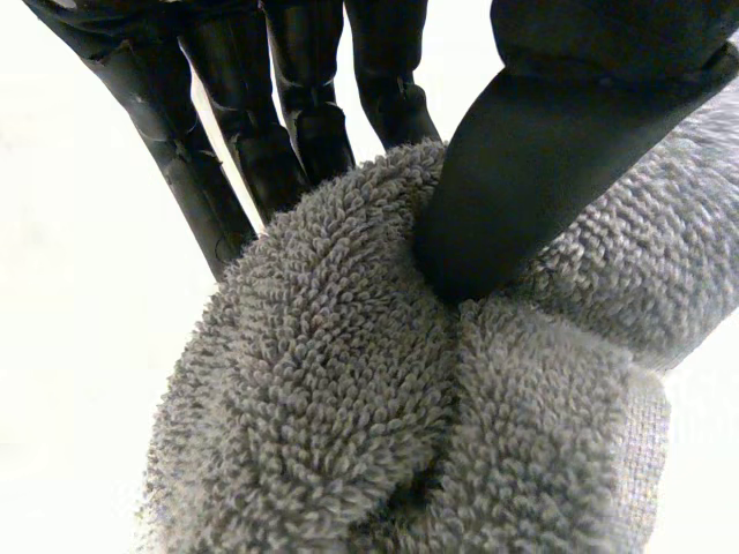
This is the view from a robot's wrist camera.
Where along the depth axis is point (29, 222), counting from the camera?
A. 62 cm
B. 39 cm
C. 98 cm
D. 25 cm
A
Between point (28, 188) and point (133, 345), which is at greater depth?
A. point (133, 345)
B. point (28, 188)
A
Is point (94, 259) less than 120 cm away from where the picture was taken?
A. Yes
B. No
A
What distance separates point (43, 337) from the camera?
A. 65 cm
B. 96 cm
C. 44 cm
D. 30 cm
A
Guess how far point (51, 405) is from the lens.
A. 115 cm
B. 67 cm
B
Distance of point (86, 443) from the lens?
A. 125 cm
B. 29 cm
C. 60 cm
C
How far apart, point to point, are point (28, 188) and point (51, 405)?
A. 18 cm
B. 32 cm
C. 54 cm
B
